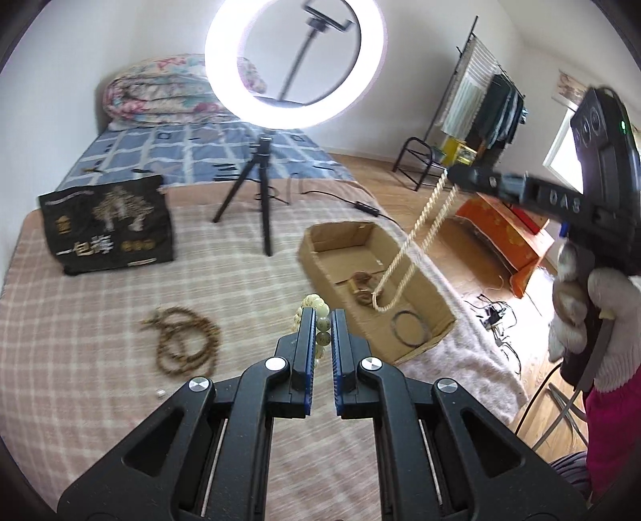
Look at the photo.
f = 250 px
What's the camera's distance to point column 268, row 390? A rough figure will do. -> 68 millimetres
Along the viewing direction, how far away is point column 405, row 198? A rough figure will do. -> 1669 millimetres
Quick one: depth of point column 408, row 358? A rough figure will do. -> 276 millimetres
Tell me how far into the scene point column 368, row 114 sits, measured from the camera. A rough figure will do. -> 1778 millimetres
